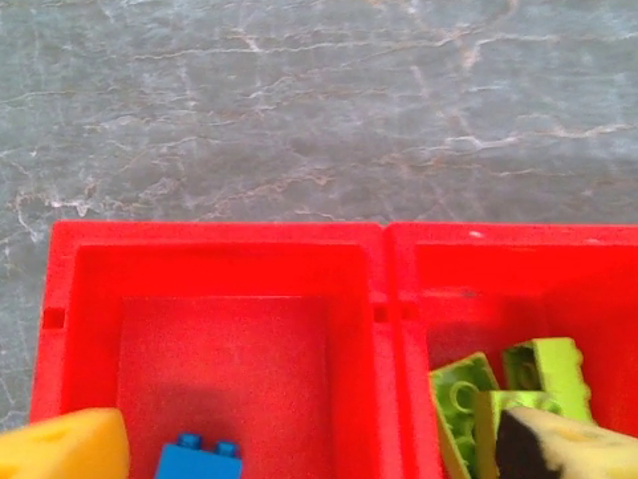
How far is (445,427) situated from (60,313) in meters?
0.16

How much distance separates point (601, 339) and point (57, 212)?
0.884 feet

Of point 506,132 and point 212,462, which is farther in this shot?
point 506,132

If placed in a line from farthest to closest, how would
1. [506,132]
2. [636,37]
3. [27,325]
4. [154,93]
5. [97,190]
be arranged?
[636,37] → [506,132] → [154,93] → [97,190] → [27,325]

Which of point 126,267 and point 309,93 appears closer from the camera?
point 126,267

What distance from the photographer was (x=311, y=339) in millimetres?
255

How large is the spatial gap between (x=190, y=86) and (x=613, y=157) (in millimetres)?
260

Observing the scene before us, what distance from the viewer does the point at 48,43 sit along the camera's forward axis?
0.945 ft

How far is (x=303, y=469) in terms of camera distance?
23.5 centimetres

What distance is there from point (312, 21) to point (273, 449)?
247 millimetres

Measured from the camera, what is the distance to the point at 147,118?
0.929 feet

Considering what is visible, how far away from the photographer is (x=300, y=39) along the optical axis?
1.043 feet

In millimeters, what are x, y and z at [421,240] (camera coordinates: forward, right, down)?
(198, 38, 1)

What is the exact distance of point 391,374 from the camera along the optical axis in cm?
18.1

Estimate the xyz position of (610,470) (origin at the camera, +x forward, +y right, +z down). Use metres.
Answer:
(0.070, 0.039, 0.031)

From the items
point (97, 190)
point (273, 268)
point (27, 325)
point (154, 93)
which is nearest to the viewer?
point (273, 268)

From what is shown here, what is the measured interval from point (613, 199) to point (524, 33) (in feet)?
0.41

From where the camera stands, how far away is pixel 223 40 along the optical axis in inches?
12.13

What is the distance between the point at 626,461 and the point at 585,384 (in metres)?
0.20

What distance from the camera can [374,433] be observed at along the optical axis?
0.592ft

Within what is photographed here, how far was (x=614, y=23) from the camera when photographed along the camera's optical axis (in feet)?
1.20

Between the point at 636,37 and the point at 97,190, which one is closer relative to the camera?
the point at 97,190

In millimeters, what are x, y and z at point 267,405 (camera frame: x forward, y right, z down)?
(242, -24, 77)
